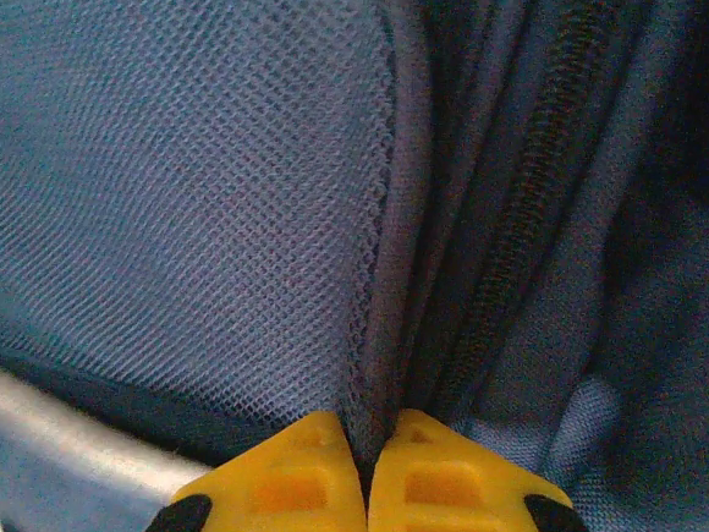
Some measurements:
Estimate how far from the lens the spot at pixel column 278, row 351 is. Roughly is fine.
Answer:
Approximately 0.10 m.
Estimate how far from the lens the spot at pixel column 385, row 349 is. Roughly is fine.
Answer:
Approximately 0.08 m.
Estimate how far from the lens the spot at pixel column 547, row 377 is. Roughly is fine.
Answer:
Approximately 0.10 m.
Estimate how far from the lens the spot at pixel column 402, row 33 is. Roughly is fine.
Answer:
Approximately 0.07 m.
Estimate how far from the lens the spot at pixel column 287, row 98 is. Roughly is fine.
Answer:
Approximately 0.08 m.
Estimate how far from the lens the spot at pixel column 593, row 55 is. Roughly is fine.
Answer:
Approximately 0.08 m.
